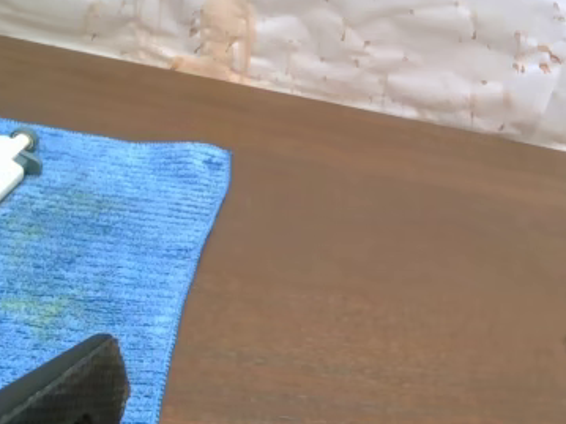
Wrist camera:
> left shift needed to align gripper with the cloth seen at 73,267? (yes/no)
Yes.
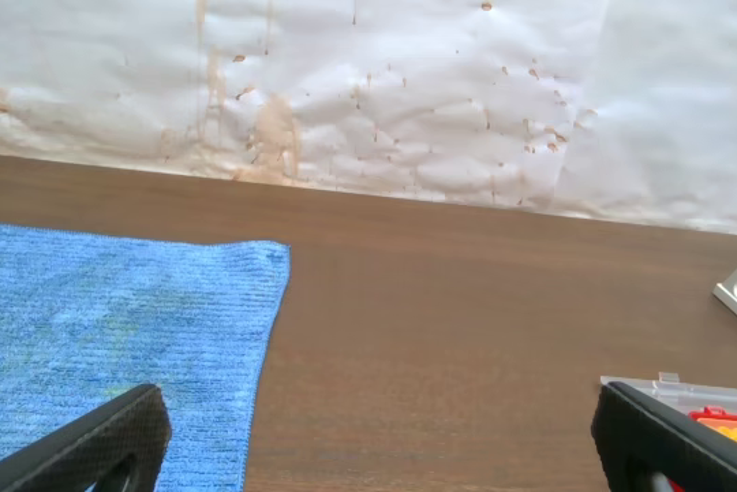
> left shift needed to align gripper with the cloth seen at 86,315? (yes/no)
Yes.
